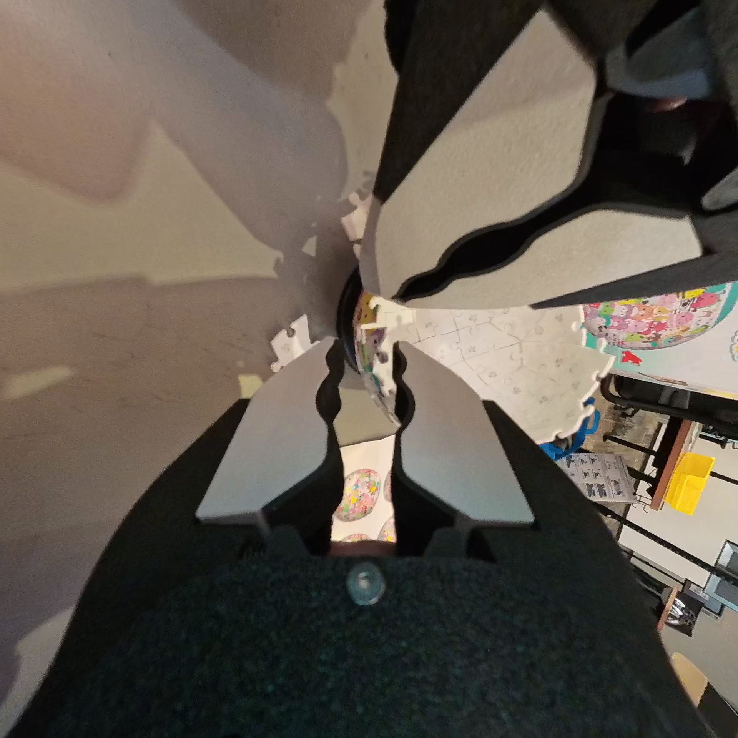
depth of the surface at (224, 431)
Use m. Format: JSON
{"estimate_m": 0.081}
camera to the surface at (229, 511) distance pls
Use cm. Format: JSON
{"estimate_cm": 6.3}
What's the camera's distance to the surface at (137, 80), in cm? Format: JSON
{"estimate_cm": 11.6}
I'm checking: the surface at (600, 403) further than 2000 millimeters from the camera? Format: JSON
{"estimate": true}
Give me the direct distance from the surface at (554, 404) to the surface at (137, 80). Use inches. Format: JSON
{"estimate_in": 9.2}
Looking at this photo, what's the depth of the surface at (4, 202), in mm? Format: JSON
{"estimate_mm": 105}
